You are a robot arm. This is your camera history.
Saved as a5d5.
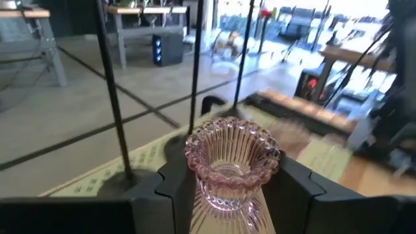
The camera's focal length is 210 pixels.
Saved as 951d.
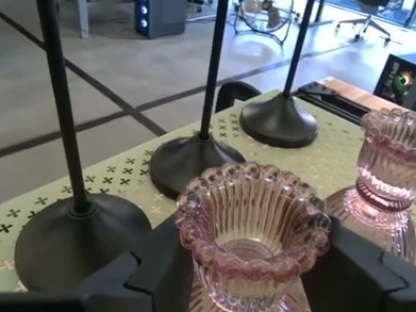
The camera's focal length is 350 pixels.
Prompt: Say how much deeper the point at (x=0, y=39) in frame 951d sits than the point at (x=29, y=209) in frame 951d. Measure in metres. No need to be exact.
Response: 3.0

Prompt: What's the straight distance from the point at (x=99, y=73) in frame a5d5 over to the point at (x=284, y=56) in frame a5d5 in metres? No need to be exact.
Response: 3.7

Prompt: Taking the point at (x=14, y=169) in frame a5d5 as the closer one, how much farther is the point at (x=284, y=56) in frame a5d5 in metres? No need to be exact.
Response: 3.1

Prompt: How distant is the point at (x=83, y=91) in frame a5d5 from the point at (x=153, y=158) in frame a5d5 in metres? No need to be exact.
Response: 2.9

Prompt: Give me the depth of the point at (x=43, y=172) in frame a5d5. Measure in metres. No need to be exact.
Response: 1.5

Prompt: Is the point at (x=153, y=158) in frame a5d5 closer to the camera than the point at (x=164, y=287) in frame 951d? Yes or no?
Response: no

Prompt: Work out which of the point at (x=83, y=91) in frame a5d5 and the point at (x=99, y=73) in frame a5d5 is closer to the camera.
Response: point at (x=83, y=91) in frame a5d5

